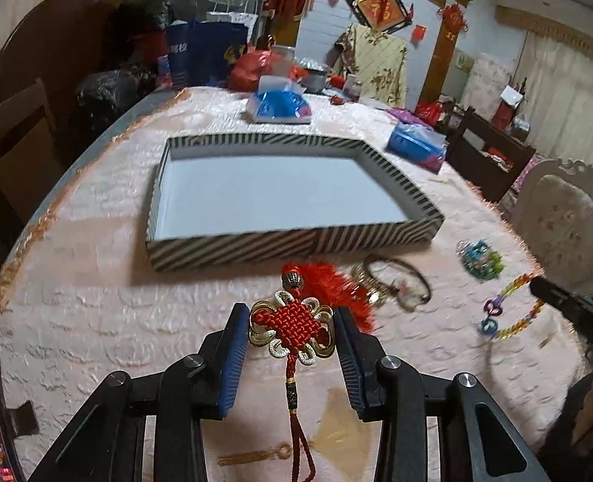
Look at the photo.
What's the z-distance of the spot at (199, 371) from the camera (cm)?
The depth is 7 cm.
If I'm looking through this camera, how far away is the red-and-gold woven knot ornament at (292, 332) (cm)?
Depth: 12 cm.
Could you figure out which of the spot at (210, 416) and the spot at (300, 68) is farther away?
That's the spot at (300, 68).
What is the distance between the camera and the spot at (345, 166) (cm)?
42 cm or so.
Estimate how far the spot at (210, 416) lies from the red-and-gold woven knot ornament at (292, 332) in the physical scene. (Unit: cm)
Around 6 cm, point to point.
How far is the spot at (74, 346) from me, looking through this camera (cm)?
Roughly 14 cm.
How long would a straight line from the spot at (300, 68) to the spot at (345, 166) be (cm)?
My estimate is 52 cm.
